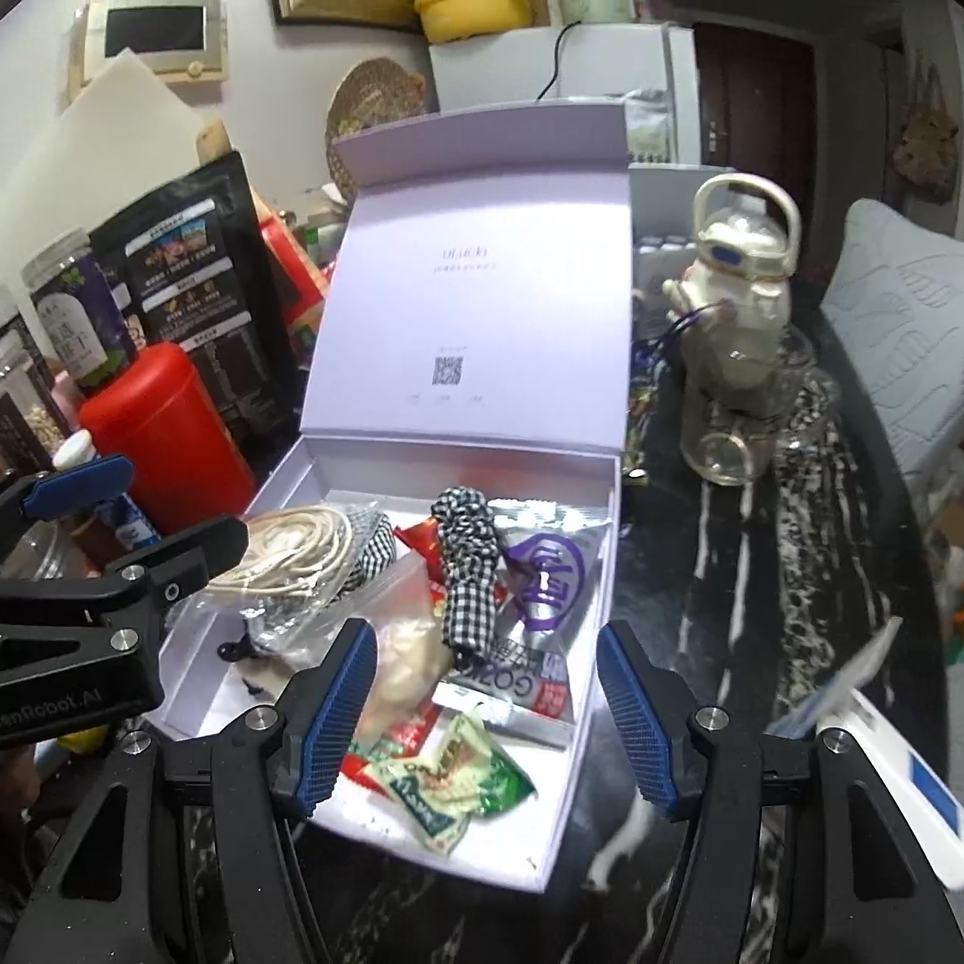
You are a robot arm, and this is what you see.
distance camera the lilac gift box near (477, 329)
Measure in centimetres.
27.7 centimetres.
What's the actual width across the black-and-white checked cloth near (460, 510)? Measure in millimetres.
26 millimetres.
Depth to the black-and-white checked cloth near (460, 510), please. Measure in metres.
0.241 metres.
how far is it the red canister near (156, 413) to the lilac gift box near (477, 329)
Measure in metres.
0.223 metres.
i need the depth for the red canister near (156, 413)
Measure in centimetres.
24.1 centimetres.
